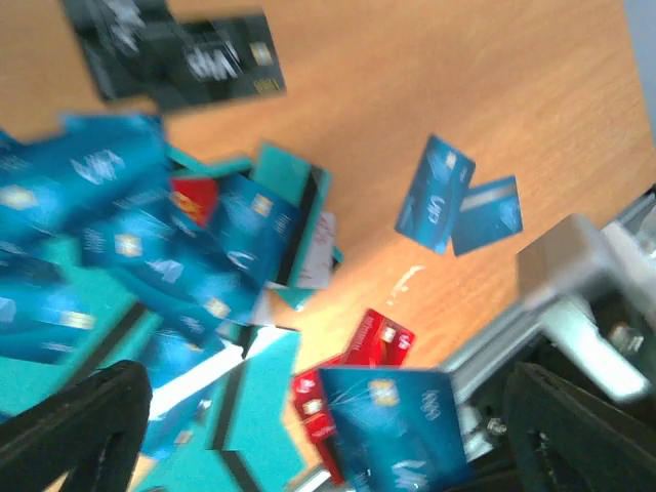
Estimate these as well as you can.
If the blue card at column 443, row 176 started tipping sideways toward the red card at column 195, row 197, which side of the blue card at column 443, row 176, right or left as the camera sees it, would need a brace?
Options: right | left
left
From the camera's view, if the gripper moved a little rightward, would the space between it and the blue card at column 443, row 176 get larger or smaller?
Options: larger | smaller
smaller
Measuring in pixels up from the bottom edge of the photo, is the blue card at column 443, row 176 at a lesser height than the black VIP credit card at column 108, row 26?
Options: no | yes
yes
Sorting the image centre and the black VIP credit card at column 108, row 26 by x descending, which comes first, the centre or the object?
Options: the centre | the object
the centre
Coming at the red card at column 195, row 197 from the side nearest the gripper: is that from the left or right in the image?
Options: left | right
right
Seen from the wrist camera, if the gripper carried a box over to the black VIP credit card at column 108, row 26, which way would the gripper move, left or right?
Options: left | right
left
